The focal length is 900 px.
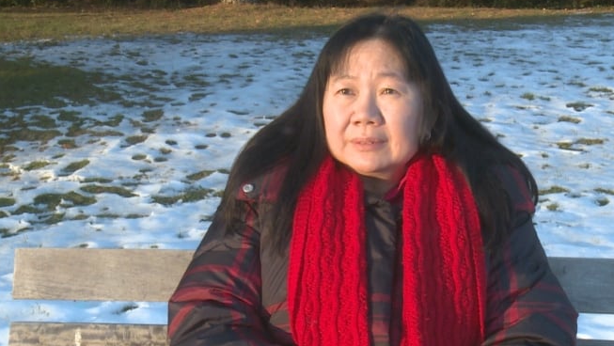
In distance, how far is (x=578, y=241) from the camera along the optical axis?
5415 mm

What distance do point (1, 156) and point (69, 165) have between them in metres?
0.73

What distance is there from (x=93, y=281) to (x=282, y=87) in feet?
25.3

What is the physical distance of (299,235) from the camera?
2.43 metres

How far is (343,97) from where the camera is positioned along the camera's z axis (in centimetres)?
253

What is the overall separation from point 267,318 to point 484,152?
2.56ft

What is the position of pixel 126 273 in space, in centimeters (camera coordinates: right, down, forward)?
(-57, 31, 284)

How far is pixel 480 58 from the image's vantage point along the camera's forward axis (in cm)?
1197

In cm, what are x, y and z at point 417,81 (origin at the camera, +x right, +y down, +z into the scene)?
(30, -25, 249)

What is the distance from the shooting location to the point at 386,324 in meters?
2.36

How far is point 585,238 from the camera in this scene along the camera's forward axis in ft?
17.9

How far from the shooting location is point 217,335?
7.81ft

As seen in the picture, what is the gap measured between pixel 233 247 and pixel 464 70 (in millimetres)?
9163

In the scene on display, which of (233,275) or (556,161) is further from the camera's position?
(556,161)

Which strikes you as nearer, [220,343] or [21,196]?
[220,343]

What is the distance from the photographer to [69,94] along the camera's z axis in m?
10.0

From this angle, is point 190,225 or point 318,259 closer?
point 318,259

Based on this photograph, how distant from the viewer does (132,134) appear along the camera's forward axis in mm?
8363

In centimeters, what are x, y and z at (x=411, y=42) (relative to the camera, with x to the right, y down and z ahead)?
(29, -36, 249)

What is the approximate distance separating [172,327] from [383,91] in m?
0.86

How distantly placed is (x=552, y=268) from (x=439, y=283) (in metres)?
0.56

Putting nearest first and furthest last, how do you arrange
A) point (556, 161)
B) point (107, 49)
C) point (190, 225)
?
point (190, 225) → point (556, 161) → point (107, 49)

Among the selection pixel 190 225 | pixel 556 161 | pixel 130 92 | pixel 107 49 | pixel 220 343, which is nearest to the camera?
pixel 220 343
